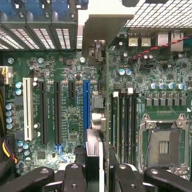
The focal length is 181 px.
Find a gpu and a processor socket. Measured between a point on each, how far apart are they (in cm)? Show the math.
Gpu: at (94, 158), depth ~ 11.9 cm
Processor socket: at (163, 146), depth ~ 27.0 cm
Difference in the image plane ~ 11.7 cm
Depth difference = 27.0 - 11.9 = 15.1 cm
Total distance = sqrt(difference in the image plane**2 + depth difference**2) = sqrt(11.7**2 + 15.1**2) = 19.1 cm
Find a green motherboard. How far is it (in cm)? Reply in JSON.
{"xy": [62, 80], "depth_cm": 25.7}
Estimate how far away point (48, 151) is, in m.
0.261
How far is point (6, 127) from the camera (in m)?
0.249
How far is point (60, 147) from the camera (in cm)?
25.1
